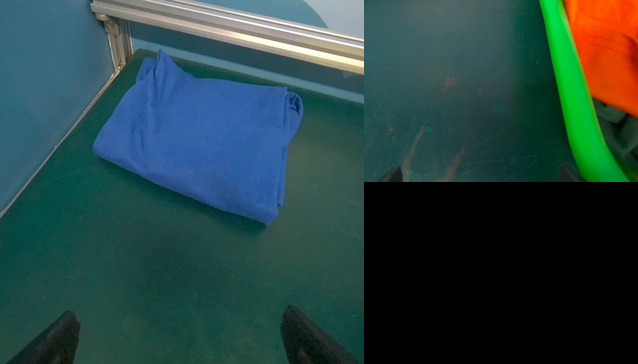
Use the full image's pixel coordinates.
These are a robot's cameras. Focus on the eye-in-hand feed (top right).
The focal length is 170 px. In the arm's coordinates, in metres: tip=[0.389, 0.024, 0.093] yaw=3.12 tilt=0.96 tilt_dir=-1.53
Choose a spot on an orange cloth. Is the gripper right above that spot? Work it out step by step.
Orange cloth: pixel (624, 52)
Going straight down, the gripper lands at: (482, 177)
Offset right in the picture ~ 0.121 m
Offset up in the picture ~ 0.084 m
Picture right, in the arm's axes = (cos(yaw), sin(yaw)) = (cos(3.12), sin(3.12)) = (-1.000, 0.022)
Picture up, in the arm's axes = (-sin(yaw), cos(yaw)) = (-0.022, -1.000)
Move = offset right * picture right + offset up * picture up = 0.121 * (-1.000, 0.022) + 0.084 * (-0.022, -1.000) = (-0.123, -0.081) m
Goal = tip + move = (0.389, 0.024) + (-0.123, -0.081) = (0.266, -0.057) m
Distance to move = sqrt((-0.123)**2 + (-0.081)**2) = 0.147 m
Lined up (within 0.02 m)? 0.147 >= 0.02, so no
